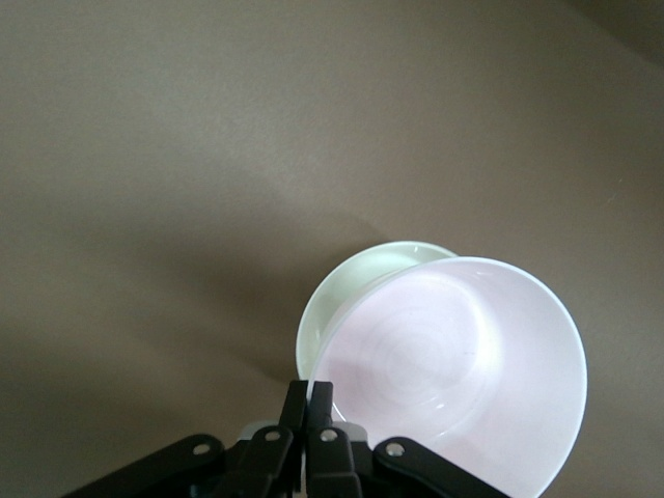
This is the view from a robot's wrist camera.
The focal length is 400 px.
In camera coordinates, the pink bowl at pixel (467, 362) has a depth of 20 centimeters.
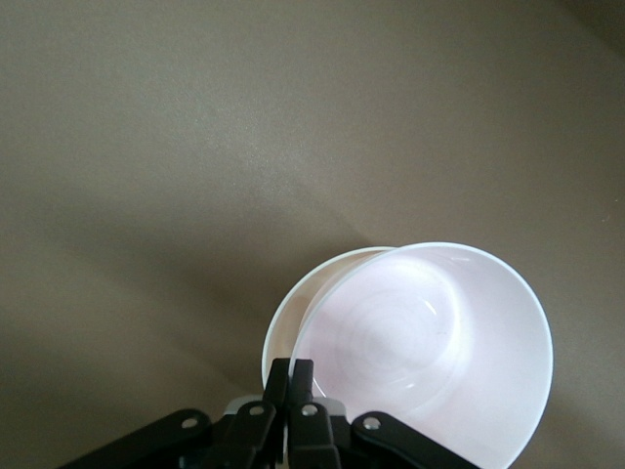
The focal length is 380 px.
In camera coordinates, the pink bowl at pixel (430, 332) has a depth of 20 centimeters.
